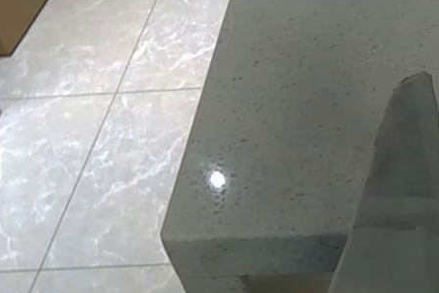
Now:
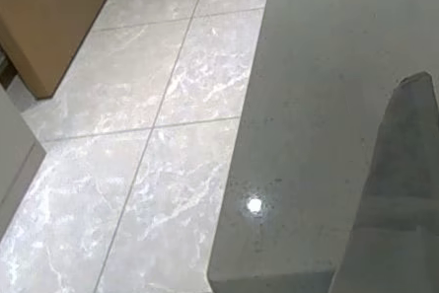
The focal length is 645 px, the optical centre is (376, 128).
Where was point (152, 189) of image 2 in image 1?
[111, 156]
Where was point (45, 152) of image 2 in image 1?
[1, 111]
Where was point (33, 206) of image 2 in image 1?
out of view
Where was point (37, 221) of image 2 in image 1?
out of view
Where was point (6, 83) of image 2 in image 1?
out of view
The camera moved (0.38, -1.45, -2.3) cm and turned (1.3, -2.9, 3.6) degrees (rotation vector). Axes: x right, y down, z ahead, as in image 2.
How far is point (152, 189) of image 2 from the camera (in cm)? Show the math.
In image 1: (111, 156)
Lens distortion: small
Without the rotation = (111, 156) rotated by (-1.3, 2.9, -3.6) degrees = (151, 185)
Disparity in y = 185 - 189 = -4 px, too small to triangulate
Depth by eye ≈ 174.8 cm
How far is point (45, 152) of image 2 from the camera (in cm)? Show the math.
In image 1: (1, 111)
Lens distortion: small
Without the rotation = (1, 111) rotated by (-1.3, 2.9, -3.6) degrees = (44, 148)
Disparity in y = 148 - 152 = -4 px, too small to triangulate
Depth by eye ≈ 192.2 cm
